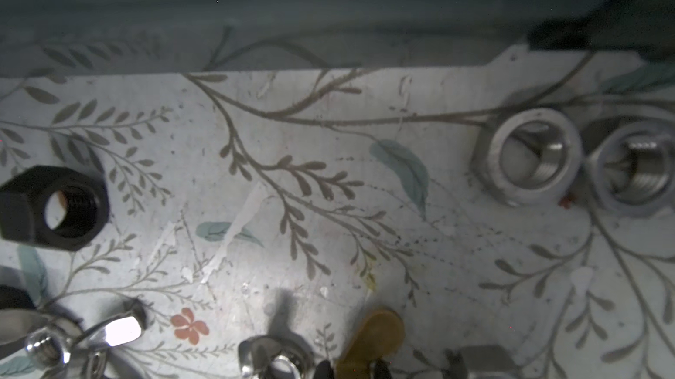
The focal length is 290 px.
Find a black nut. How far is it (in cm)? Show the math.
Pixel: (21, 197)
Opposite edges: (46, 247), (56, 167)
Size in the image = sqrt((56 - 46)^2 + (247 - 167)^2) = 81 px
Actual size ≈ 2.3 cm
Distance = focal length * actual size / size in the image = 290 * 2.3 / 81 = 8.2 cm
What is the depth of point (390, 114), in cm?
9.0
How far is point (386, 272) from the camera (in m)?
0.099
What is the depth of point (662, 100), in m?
0.081
